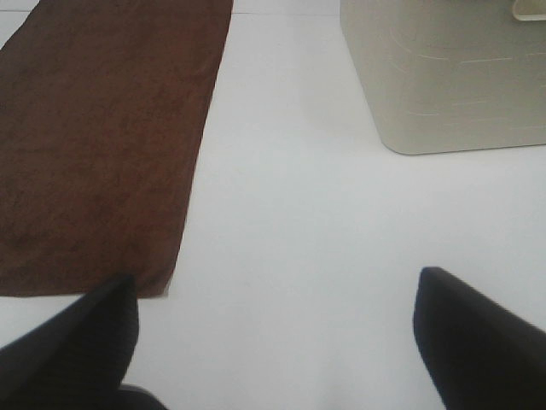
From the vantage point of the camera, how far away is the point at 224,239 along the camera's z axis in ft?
1.124

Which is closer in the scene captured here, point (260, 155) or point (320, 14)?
point (260, 155)

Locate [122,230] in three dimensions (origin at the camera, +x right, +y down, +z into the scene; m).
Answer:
(-0.120, 0.032, 0.342)

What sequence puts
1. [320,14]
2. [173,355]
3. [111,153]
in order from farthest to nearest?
[320,14]
[111,153]
[173,355]

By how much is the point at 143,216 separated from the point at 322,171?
162 mm

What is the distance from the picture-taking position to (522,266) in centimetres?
33.4

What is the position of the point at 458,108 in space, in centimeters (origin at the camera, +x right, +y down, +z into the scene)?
(15.4, -6.8, 35.7)

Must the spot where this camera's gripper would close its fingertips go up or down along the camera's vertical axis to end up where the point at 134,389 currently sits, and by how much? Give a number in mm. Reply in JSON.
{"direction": "down", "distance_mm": 92}

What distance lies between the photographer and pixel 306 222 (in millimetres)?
356

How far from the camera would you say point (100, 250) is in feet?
1.083

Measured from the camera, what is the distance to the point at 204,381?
27.4 centimetres

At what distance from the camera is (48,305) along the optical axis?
304 millimetres

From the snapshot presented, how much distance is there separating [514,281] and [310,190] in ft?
0.568

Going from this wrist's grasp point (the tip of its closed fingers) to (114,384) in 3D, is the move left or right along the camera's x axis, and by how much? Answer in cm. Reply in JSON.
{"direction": "left", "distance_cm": 3.9}

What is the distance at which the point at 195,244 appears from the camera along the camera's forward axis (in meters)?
0.340

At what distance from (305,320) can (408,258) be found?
98 mm

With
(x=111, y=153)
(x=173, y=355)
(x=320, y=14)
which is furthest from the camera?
(x=320, y=14)

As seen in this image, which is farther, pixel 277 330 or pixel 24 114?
pixel 24 114

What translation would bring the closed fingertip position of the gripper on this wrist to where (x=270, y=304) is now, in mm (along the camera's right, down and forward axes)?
(-2, 51, 188)

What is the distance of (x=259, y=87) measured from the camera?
474 millimetres

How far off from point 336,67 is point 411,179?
7.28 inches

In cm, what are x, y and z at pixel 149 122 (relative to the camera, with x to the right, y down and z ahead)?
(-12.2, -6.7, 42.5)

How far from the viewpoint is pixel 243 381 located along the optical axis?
275mm

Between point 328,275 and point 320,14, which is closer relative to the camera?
point 328,275

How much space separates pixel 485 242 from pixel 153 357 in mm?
268

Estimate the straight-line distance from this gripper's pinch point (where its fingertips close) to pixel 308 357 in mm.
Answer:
185

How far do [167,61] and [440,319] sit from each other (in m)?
0.457
